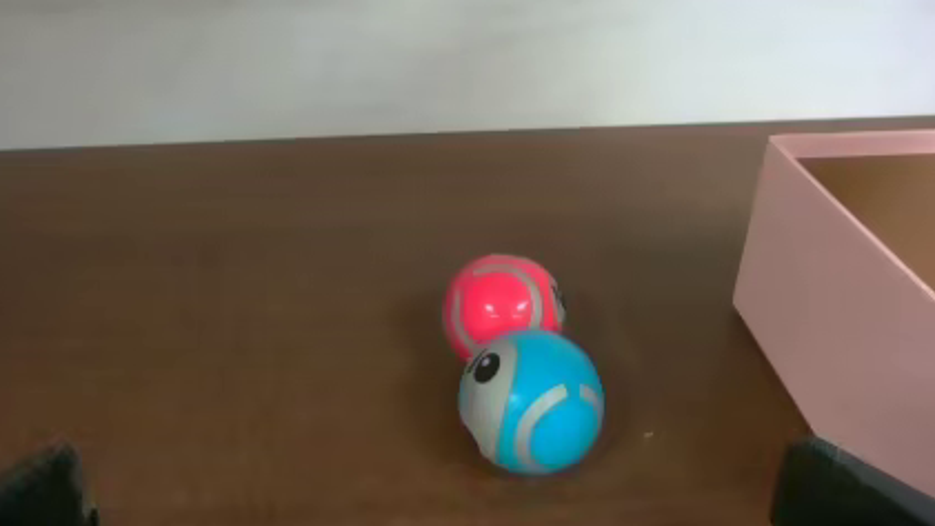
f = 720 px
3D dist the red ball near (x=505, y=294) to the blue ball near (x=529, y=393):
6.4cm.
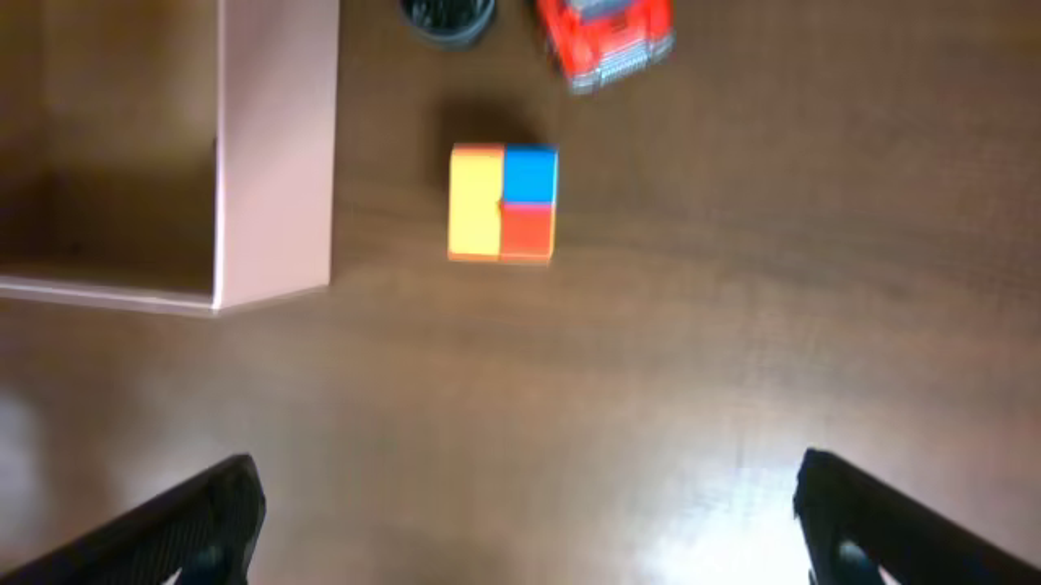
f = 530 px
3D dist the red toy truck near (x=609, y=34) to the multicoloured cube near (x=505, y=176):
8.4cm.
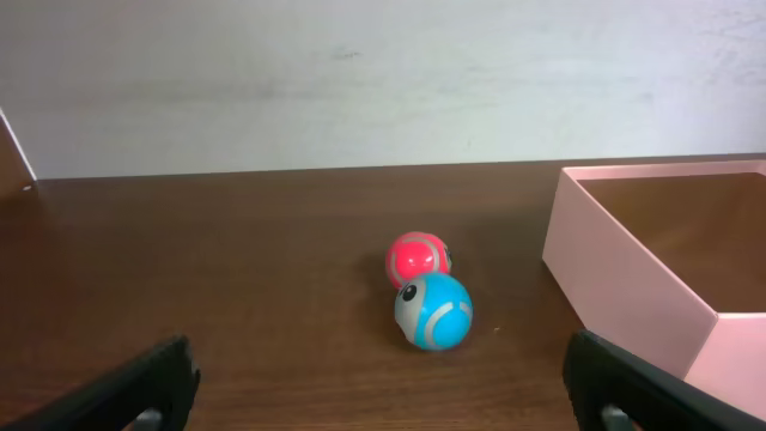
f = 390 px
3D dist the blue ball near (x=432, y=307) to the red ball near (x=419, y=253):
6.4cm.
